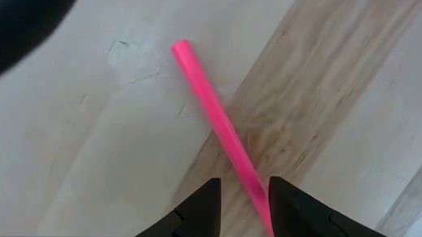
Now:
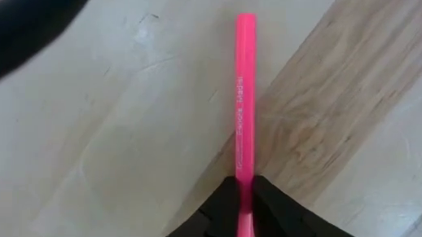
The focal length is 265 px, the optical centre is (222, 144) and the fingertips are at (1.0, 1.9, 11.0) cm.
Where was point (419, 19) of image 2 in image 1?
[370, 18]
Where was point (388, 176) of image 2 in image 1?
[357, 170]
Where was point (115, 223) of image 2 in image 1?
[109, 226]
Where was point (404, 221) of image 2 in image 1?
[379, 210]
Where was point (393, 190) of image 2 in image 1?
[363, 182]
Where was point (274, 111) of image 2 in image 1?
[240, 120]
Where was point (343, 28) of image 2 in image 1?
[298, 34]
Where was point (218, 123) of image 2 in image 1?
[191, 133]
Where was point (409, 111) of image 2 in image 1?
[369, 107]
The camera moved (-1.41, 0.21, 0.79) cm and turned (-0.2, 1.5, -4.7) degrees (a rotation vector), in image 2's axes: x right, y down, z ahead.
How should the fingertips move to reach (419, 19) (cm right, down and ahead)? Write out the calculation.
Match in image 1: (370, 18)
Lens distortion: small
With the camera's turn undone = (370, 18) rotated by (0.2, -1.5, 4.7) degrees = (371, 31)
Parallax in x = 371 - 419 = -48 px
Pixels from centre = 371 - 222 = 149 px
Depth = (focal length * move right - pixels from centre * move ahead) / parallax = (265 * (-1.41) - 149 * 0.79) / (-48) = (-373.65 - 117.71) / (-48) = -491.36 / (-48) = 10.2 cm
Right of the camera = (x - centre x) * depth / focal length = (419 - 222) * 10.2 / 265 = 7.6 cm
Down from the camera = (y - centre y) * depth / focal length = (19 - 144) * 10.2 / 265 = -4.8 cm
From the fingertips = (right, down, depth) - fingertips = (7.6, -4.8, 10.2) - (1.0, 1.9, 11.0) = (6.6, -6.7, -0.8) cm
Between the fingers? no
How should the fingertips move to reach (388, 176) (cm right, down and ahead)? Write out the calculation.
Match in image 1: (357, 170)
Lens distortion: small
With the camera's turn undone = (357, 170) rotated by (0.2, -1.5, 4.7) degrees = (346, 179)
Parallax in x = 346 - 388 = -42 px
Pixels from centre = 346 - 222 = 124 px
Depth = (focal length * move right - pixels from centre * move ahead) / parallax = (265 * (-1.41) - 124 * 0.79) / (-42) = (-373.65 - 97.96) / (-42) = -471.61 / (-42) = 11.2 cm
Right of the camera = (x - centre x) * depth / focal length = (388 - 222) * 11.2 / 265 = 7.0 cm
Down from the camera = (y - centre y) * depth / focal length = (176 - 144) * 11.2 / 265 = 1.4 cm
From the fingertips = (right, down, depth) - fingertips = (7.0, 1.4, 11.2) - (1.0, 1.9, 11.0) = (6.0, -0.5, 0.2) cm
Between the fingers? no
